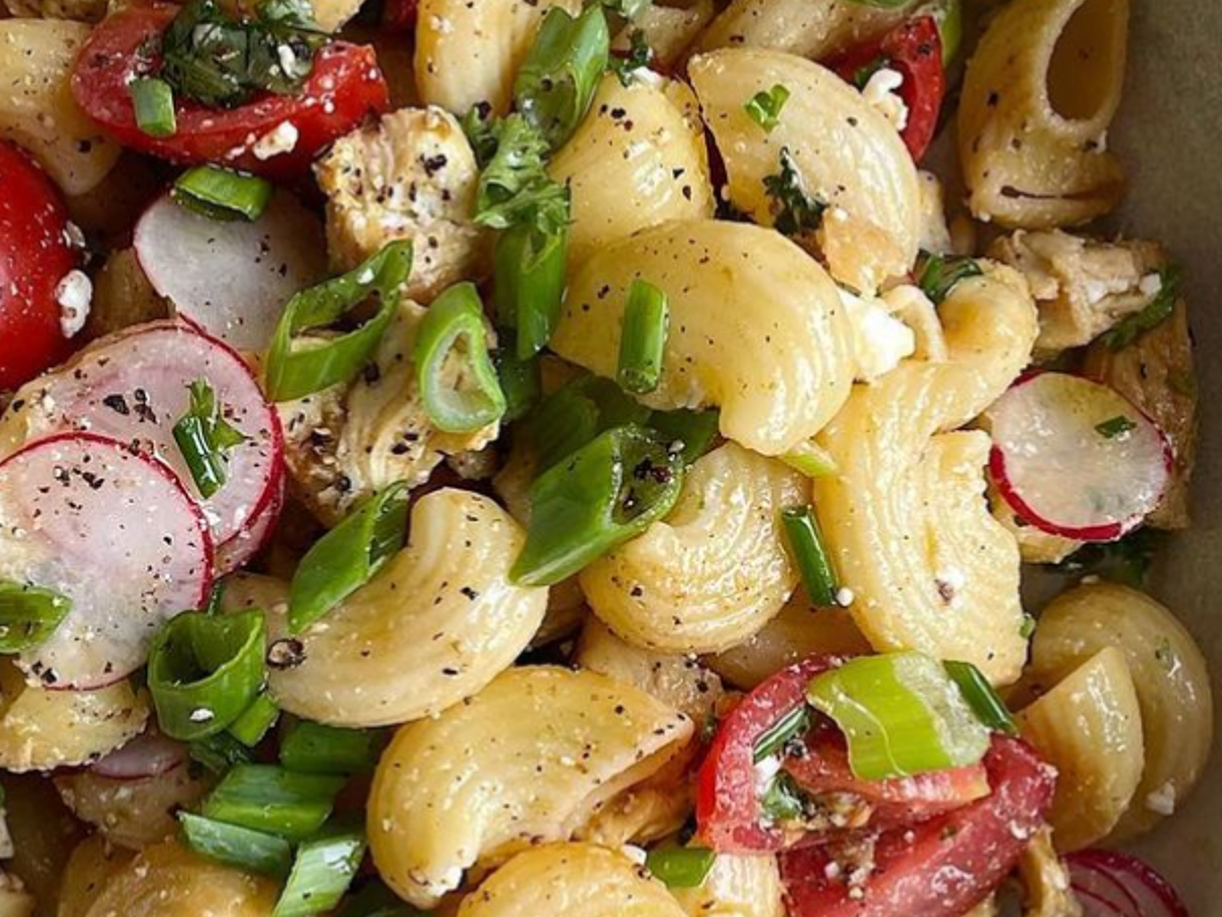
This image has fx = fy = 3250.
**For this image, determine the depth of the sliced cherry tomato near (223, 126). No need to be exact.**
0.28 meters.

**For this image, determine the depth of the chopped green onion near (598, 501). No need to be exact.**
0.28 meters.

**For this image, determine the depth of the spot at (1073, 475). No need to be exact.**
0.30 meters.

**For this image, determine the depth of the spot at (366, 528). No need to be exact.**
0.28 meters.

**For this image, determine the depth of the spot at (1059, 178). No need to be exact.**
0.31 meters.

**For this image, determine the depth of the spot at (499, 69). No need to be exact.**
0.29 meters.

